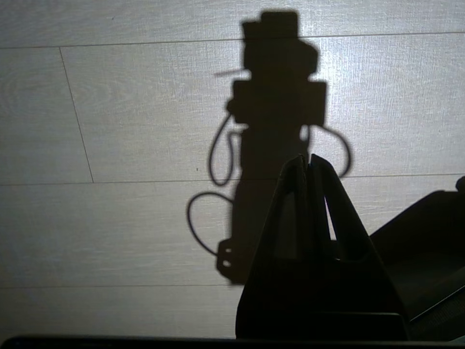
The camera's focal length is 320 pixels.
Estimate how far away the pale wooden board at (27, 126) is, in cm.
48.1
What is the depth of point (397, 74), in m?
0.43
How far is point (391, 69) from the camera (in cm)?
42.5
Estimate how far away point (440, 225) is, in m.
0.50
